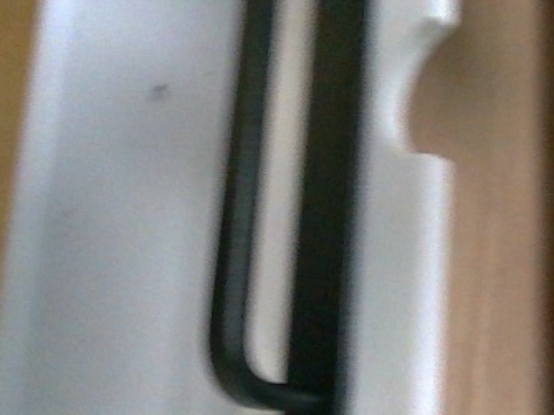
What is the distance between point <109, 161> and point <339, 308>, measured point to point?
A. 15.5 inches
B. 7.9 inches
B
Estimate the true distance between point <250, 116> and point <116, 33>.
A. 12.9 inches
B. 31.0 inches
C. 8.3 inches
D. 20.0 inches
C
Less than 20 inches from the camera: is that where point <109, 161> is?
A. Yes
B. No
A
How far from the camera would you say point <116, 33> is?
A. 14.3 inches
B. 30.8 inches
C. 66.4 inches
A
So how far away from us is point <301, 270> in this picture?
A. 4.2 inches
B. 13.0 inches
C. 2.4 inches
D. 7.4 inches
D
